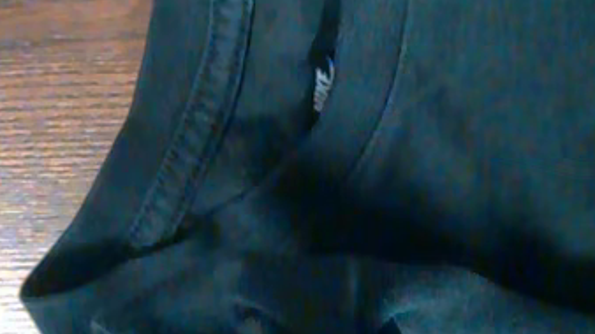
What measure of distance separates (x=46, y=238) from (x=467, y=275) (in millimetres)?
110

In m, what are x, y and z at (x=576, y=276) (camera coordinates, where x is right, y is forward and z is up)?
(0.078, 0.155, -0.031)

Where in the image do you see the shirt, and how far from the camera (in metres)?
(583, 85), 0.146 metres

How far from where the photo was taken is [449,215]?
0.152 meters

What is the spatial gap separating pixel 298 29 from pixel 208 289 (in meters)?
0.069

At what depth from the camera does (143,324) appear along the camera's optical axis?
147 millimetres

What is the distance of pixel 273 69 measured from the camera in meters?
0.145

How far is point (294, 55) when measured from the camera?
145 mm

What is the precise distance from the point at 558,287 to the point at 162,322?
0.349ft

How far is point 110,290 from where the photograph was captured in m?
0.148

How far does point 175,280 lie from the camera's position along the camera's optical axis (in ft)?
0.487

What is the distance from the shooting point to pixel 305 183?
14.9 centimetres

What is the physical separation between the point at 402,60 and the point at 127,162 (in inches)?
2.91

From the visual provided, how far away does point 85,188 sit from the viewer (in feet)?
0.509

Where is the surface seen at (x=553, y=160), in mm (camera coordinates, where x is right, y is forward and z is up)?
(70, 149, 2)
